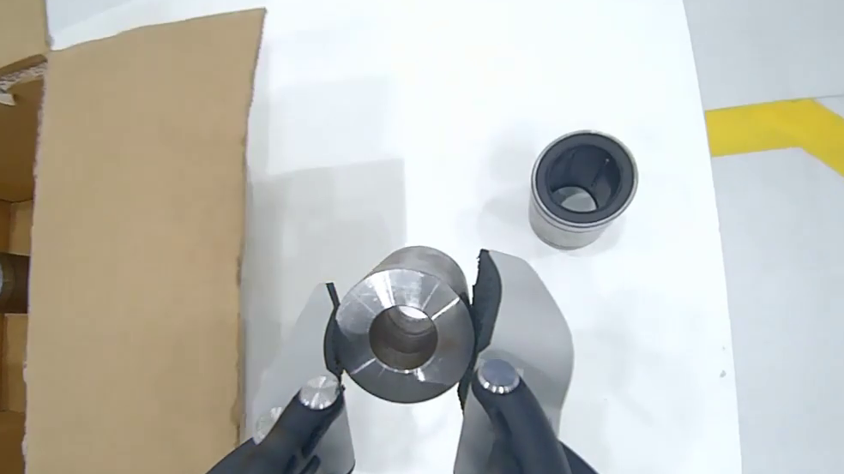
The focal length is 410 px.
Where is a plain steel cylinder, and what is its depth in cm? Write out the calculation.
Location: (407, 357)
Opposite edges: (338, 335), (470, 316)
Size in the image = √((470 - 338)² + (335 - 316)²) = 133 px
Actual size ≈ 3.4 cm
Depth = focal length × actual size / size in the image = 410 × 3.4 / 133 = 10.5 cm
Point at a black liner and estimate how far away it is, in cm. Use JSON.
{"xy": [585, 189], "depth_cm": 25.8}
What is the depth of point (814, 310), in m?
0.70
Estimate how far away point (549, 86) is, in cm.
27.8
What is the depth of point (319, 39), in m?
0.33
